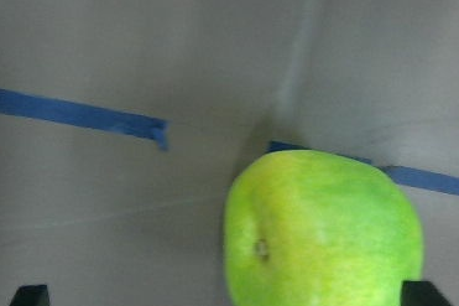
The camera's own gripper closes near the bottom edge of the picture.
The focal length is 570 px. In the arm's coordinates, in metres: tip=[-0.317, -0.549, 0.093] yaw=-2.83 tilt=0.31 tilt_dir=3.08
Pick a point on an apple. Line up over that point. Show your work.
Apple: pixel (323, 236)
Going straight down, the gripper lands at: (141, 171)
Offset right in the image ≈ 0.052 m
Offset up in the image ≈ -0.007 m
Image right, in the arm's axes = (cos(yaw), sin(yaw)) = (cos(-2.83), sin(-2.83)) = (-0.952, -0.307)
Image up, in the arm's axes = (-sin(yaw), cos(yaw)) = (0.307, -0.952)
Move = offset right * image right + offset up * image up = 0.052 * (-0.952, -0.307) + (-0.007) * (0.307, -0.952) = (-0.052, -0.009) m
Target = tip + move = (-0.317, -0.549) + (-0.052, -0.009) = (-0.369, -0.558) m
Distance to move = sqrt((-0.052)^2 + (-0.009)^2) = 0.053 m
Lined up before moving (within 0.02 m)? 0.053 >= 0.02, so no
